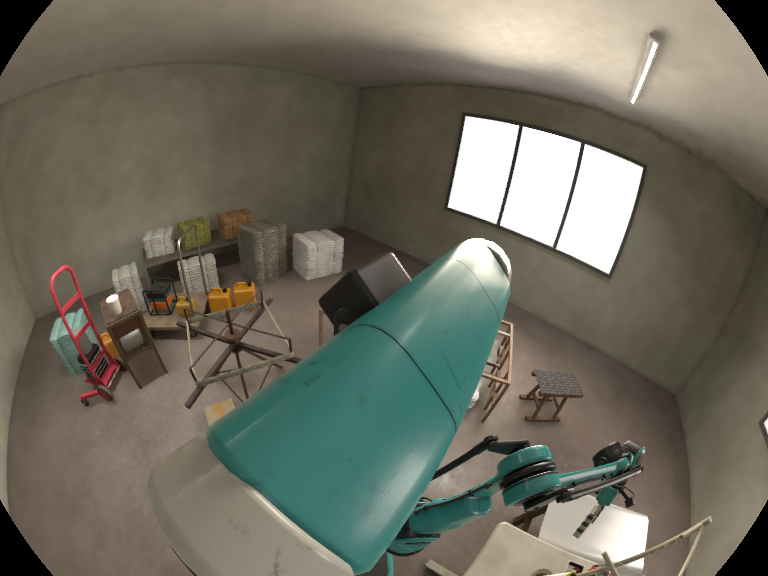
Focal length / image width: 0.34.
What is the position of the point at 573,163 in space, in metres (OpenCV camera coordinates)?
(2.358, -1.549, 2.440)

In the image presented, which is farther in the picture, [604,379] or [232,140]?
[232,140]

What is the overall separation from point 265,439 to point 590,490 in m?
0.48

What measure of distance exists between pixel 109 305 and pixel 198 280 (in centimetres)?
149.9

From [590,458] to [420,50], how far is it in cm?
433.4

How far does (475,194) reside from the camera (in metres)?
3.50

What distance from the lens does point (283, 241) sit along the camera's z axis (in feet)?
10.37

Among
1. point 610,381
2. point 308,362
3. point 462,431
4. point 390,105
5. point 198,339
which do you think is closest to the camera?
point 308,362

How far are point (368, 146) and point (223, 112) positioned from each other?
269.2 cm

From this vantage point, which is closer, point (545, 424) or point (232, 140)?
point (545, 424)

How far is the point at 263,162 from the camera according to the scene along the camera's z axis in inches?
141.11

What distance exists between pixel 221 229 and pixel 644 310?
5.78 m

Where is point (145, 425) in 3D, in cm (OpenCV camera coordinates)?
(-175.3, 101.0, 118.4)

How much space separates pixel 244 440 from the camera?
6.3 centimetres

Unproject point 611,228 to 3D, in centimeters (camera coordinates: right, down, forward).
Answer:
(280.8, -73.4, 235.3)

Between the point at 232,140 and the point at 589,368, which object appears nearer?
the point at 589,368

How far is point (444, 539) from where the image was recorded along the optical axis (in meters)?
1.01

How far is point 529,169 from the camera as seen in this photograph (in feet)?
9.39

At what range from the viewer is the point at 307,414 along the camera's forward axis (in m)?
0.08

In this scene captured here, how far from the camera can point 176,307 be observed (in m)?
1.97

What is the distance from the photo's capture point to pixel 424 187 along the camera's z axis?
403.0 centimetres

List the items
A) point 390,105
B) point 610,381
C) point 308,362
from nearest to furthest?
point 308,362 → point 610,381 → point 390,105

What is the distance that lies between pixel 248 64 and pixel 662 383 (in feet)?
24.93
